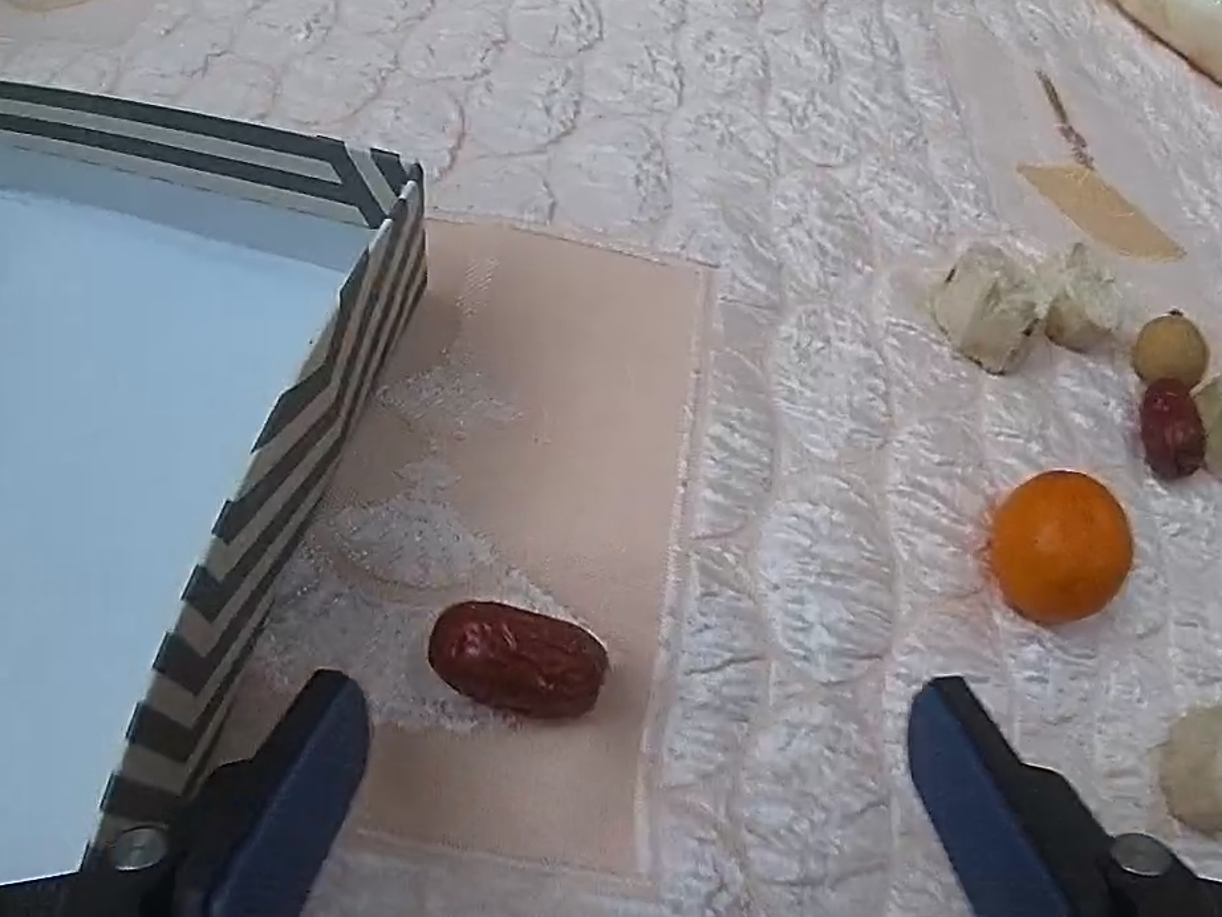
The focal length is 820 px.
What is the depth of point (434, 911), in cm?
11.7
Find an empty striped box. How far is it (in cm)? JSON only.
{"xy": [300, 400], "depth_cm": 11.6}
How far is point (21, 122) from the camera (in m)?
0.140
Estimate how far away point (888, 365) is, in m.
0.186
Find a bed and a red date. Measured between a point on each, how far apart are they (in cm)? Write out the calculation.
Bed: at (649, 82), depth ~ 21.7 cm
Red date: at (519, 658), depth ~ 12.5 cm
Gap across the image ~ 14.5 cm
Depth gap = 21.7 - 12.5 = 9.2 cm
Total distance = sqrt(gap across the image**2 + depth gap**2) = sqrt(14.5**2 + 9.2**2) = 17.2 cm
